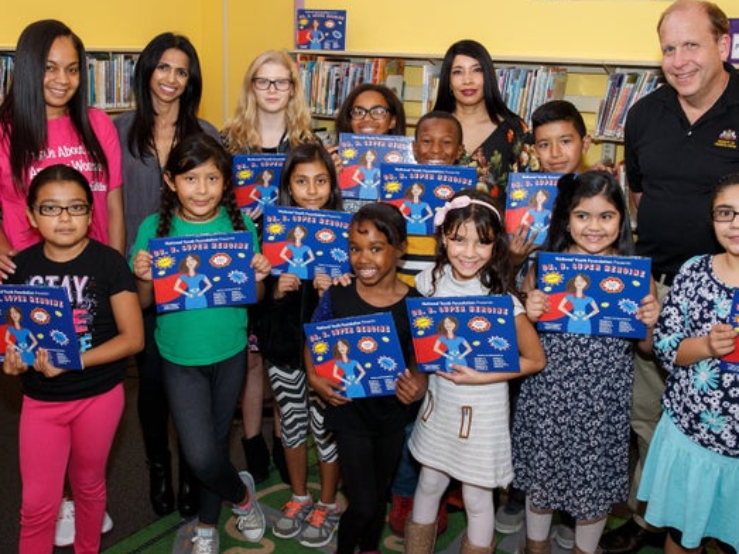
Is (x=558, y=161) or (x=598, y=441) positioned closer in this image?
(x=598, y=441)

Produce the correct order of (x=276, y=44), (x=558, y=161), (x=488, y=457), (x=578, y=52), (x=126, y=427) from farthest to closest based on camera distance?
(x=276, y=44) → (x=578, y=52) → (x=126, y=427) → (x=558, y=161) → (x=488, y=457)

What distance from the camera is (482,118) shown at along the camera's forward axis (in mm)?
3527

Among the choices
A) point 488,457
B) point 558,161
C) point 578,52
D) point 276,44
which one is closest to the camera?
point 488,457

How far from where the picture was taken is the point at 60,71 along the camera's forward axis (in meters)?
2.96

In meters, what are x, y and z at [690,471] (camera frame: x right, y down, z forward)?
(1.00, 0.61, 2.40)

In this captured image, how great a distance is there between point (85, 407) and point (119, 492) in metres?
1.20

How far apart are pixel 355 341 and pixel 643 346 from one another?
997 millimetres

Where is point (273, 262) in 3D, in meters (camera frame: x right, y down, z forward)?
(-0.35, -0.05, 2.91)

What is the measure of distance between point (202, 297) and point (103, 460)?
649 mm

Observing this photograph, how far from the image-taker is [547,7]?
5272mm

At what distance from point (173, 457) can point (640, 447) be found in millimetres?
2237

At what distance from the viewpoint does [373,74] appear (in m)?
5.74

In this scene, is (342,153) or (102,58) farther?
(102,58)

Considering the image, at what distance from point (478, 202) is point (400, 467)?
1.22m

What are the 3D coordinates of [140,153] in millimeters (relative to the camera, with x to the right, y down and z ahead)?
(-939, -508, 3269)

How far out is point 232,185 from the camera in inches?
117

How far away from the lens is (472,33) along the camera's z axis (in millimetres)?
5634

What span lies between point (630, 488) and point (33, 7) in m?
5.03

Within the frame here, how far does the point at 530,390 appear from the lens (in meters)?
2.69

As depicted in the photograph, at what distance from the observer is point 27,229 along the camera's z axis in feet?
9.98

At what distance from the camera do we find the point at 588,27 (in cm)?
514

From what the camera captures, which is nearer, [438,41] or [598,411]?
[598,411]
